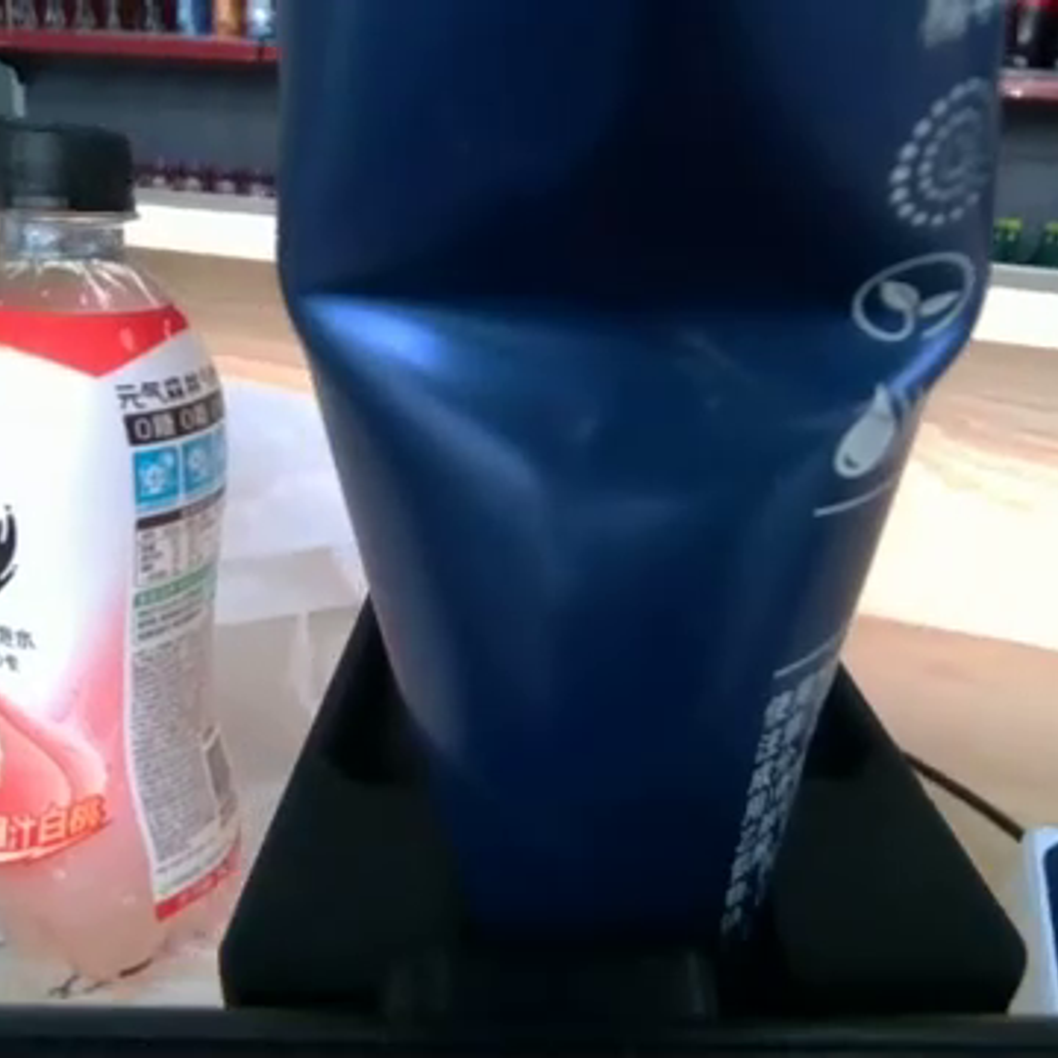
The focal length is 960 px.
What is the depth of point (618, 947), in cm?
6.7
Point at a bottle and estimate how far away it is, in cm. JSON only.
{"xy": [77, 559], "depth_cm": 21.0}
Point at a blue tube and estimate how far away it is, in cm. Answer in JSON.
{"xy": [621, 442], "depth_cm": 4.9}
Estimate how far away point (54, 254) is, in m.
0.211
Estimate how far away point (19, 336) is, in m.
0.202
